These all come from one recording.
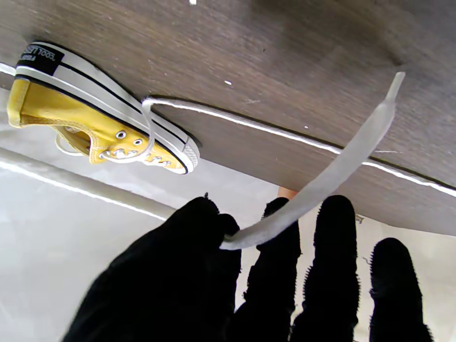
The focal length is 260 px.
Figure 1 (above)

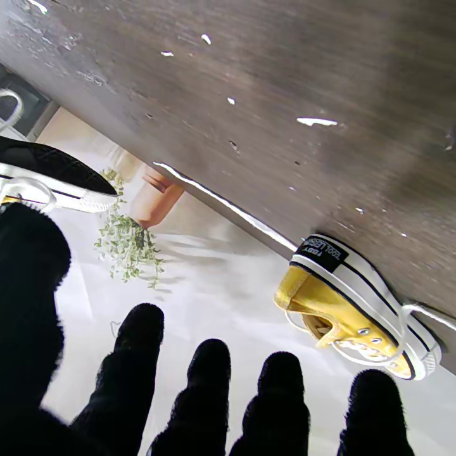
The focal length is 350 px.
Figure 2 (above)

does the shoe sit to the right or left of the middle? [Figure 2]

right

